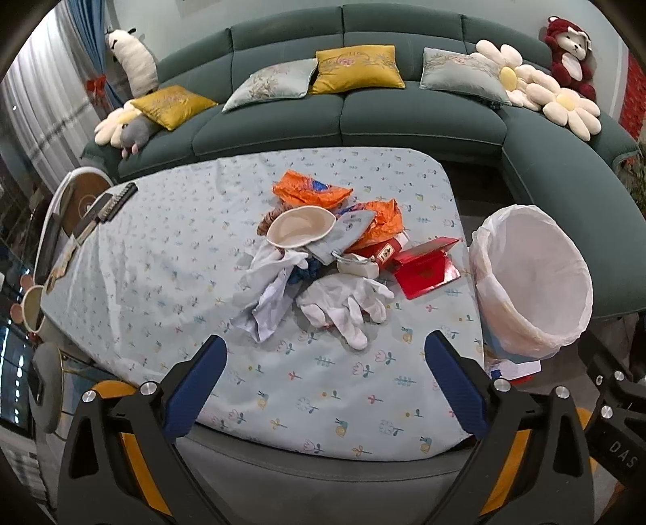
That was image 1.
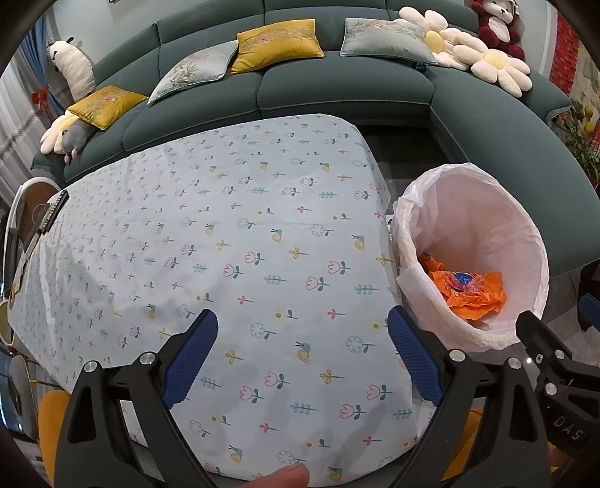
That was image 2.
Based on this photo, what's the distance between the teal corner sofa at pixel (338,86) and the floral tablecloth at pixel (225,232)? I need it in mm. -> 730 mm.
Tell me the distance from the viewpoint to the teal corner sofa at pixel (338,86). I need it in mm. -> 698 mm.
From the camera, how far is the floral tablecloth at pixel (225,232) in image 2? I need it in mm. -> 294 mm.
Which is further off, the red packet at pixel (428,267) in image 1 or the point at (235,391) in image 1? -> The red packet at pixel (428,267) in image 1.
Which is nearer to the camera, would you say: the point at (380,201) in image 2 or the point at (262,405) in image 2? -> The point at (262,405) in image 2.
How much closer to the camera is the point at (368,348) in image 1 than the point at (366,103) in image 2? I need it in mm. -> 450 mm.
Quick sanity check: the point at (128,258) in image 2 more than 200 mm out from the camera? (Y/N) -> Y.
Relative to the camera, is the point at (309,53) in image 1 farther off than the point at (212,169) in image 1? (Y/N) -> Y.
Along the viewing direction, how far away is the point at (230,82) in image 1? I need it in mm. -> 1203 mm.
